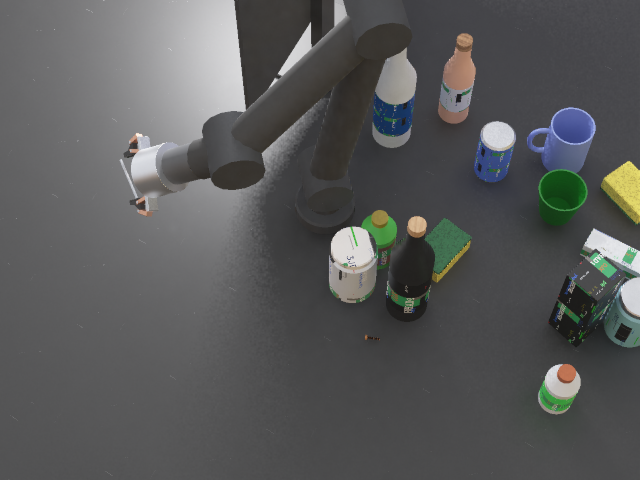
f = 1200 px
Comparing the mug at 570,131 and point 305,78, the smaller distance from the camera belongs to point 305,78.
Comparing point 393,38 and the bottle at 382,235, the smaller distance from the camera belongs to point 393,38.
Comparing point 367,28 and point 464,249, the smaller distance from the camera belongs to point 367,28.
